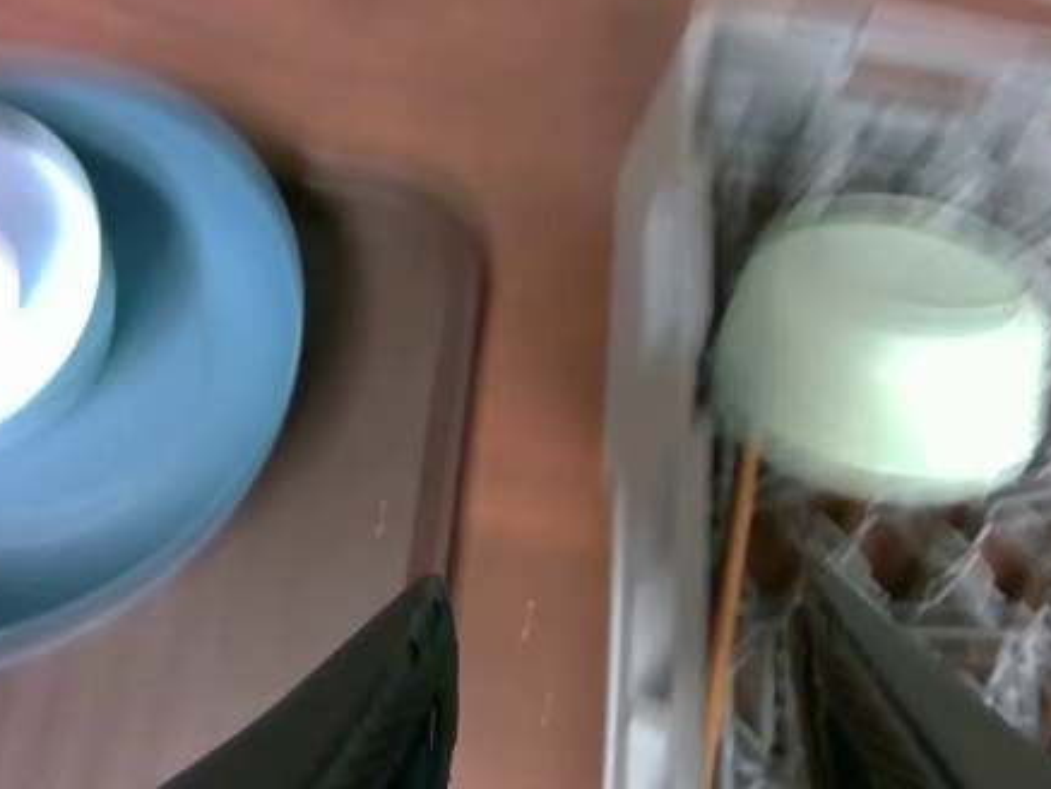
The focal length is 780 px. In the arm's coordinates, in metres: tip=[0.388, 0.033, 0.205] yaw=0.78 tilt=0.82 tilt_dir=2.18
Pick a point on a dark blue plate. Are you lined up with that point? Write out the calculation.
Dark blue plate: pixel (10, 540)
Spot straight below the gripper: (513, 652)
Offset right in the image ~ -0.178 m
Offset up in the image ~ 0.035 m
Image right, in the arm's axes = (cos(yaw), sin(yaw)) = (cos(0.78), sin(0.78)) = (0.711, 0.703)
Image up, in the arm's axes = (-sin(yaw), cos(yaw)) = (-0.703, 0.711)
Move = offset right * image right + offset up * image up = -0.178 * (0.711, 0.703) + 0.035 * (-0.703, 0.711) = (-0.151, -0.100) m
Goal = tip + move = (0.388, 0.033) + (-0.151, -0.100) = (0.237, -0.067) m
Length of the move = sqrt((-0.151)**2 + (-0.100)**2) = 0.181 m
Lined up (within 0.02 m)? 0.181 >= 0.02, so no
